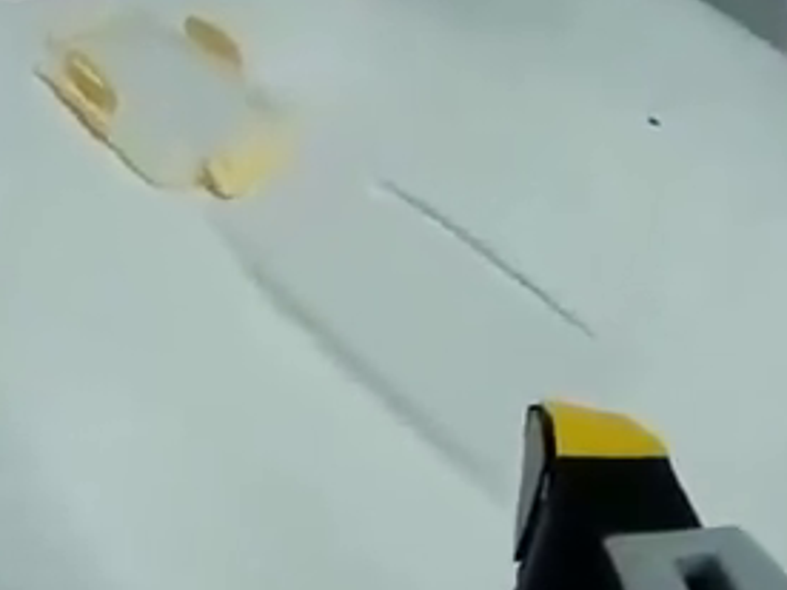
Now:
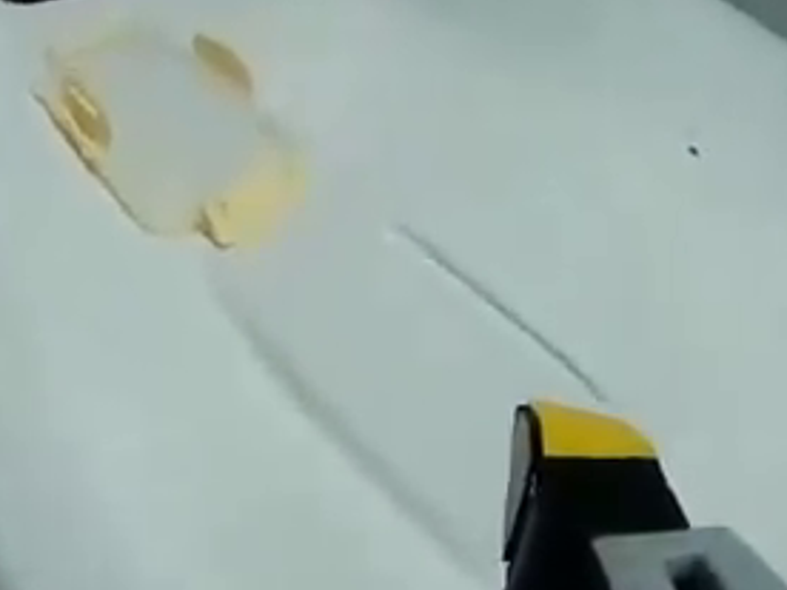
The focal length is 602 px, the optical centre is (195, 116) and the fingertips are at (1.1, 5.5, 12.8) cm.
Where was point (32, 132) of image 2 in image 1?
[37, 106]
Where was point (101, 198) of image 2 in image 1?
[107, 160]
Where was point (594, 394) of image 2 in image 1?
[584, 332]
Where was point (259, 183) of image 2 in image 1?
[254, 146]
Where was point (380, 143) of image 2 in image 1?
[364, 112]
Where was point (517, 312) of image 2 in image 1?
[506, 259]
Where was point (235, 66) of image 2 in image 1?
[225, 45]
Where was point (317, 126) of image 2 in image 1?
[306, 98]
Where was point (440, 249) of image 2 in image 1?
[427, 202]
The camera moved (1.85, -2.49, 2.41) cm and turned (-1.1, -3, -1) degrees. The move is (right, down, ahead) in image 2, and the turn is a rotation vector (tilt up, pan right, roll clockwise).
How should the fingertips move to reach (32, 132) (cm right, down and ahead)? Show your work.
Match in image 1: (37, 106)
Lens distortion: small
With the camera's turn undone = (37, 106) rotated by (1.1, 3, 1) degrees = (70, 92)
Parallax in y = 92 - 132 = -40 px
Pixels from centre = 92 - 116 = -24 px
Depth = (focal length * move down - pixels from centre * move ahead) / parallax = (602 * (-2.49) - (-24) * 2.41) / (-40) = (-1498.98 - (-57.84)) / (-40) = -1441.14 / (-40) = 36.0 cm
Right of the camera ~ -10.0 cm
Down from the camera ~ 1.0 cm
From the fingertips = (right, down, depth) - fingertips = (-10.0, 1.0, 36.0) - (1.1, 5.5, 12.8) = (-11.1, -4.5, 23.2) cm
If I closed now, would that point be between the fingertips? no
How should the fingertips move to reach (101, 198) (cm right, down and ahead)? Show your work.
Match in image 1: (107, 160)
Lens distortion: small
With the camera's turn undone = (107, 160) rotated by (1.1, 3, 1) degrees = (138, 147)
Parallax in y = 147 - 198 = -51 px
Pixels from centre = 147 - 116 = 31 px
Depth = (focal length * move down - pixels from centre * move ahead) / parallax = (602 * (-2.49) - 31 * 2.41) / (-51) = (-1498.98 - 74.71) / (-51) = -1573.69 / (-51) = 30.9 cm
Right of the camera = (x - centre x) * depth / focal length = (101 - 195) * 30.9 / 602 = -4.8 cm
Down from the camera = (y - centre y) * depth / focal length = (198 - 116) * 30.9 / 602 = 4.2 cm
From the fingertips = (right, down, depth) - fingertips = (-4.8, 4.2, 30.9) - (1.1, 5.5, 12.8) = (-5.9, -1.3, 18.1) cm
If I closed now, would that point be between the fingertips? no
